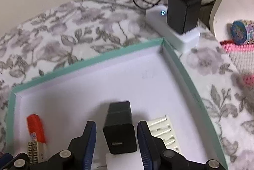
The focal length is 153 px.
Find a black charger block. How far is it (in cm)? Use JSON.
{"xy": [120, 131], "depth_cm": 14.5}
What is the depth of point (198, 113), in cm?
18.0
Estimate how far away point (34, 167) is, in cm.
6.8
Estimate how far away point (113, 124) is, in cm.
14.5
